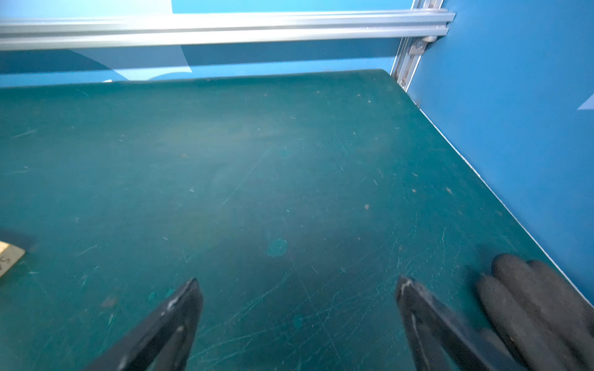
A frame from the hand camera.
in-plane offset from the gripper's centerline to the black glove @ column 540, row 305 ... Right 0.16 meters, down 0.05 meters
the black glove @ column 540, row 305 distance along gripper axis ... 0.03 meters
